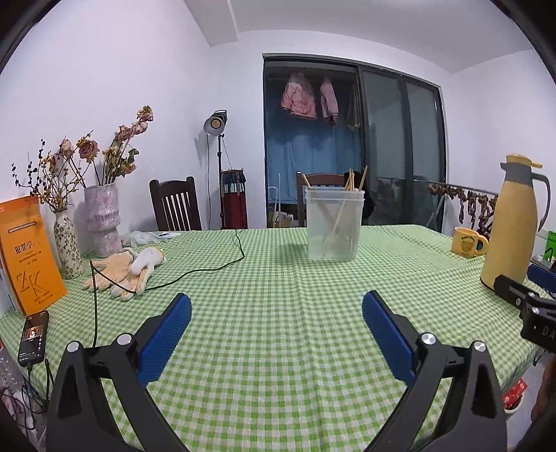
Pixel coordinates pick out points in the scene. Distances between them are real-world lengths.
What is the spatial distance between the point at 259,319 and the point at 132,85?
3.825 ft

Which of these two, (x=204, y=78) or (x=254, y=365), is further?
(x=204, y=78)

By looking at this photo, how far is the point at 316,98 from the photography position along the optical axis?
2.563 m

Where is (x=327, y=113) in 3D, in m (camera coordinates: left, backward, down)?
(-0.667, -2.355, -1.552)

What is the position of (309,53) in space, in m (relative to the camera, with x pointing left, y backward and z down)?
(-0.374, -1.684, -1.981)

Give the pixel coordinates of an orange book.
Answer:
(28,254)

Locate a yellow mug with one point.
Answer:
(467, 242)

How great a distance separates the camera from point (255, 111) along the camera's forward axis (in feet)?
6.106

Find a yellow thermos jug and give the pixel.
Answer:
(511, 223)

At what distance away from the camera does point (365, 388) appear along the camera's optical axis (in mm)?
175

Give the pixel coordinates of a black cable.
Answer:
[208,269]

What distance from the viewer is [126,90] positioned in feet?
2.143

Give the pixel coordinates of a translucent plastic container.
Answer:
(334, 226)

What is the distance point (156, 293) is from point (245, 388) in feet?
0.930

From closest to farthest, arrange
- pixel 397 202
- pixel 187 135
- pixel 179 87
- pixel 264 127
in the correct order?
pixel 179 87, pixel 187 135, pixel 264 127, pixel 397 202

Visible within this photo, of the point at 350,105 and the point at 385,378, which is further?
the point at 350,105

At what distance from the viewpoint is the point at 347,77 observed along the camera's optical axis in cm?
215.1

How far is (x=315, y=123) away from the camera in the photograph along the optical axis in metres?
2.945

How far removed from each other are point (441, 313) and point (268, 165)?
321.4 centimetres

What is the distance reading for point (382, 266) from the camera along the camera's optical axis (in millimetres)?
475

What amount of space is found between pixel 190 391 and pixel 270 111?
3.403 meters

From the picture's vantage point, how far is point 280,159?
318.6cm

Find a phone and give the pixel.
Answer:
(33, 337)
